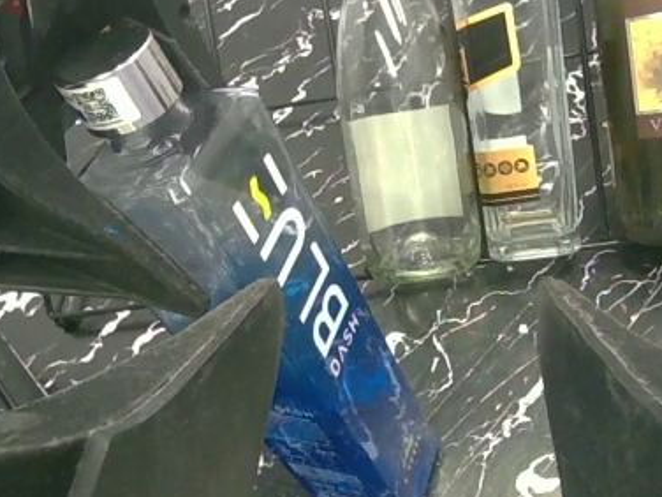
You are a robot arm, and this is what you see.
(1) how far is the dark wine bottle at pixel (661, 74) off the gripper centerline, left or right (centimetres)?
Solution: 15.1 to the right
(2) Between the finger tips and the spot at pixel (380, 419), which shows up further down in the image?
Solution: the spot at pixel (380, 419)
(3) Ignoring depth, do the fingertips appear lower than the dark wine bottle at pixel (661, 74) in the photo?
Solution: yes
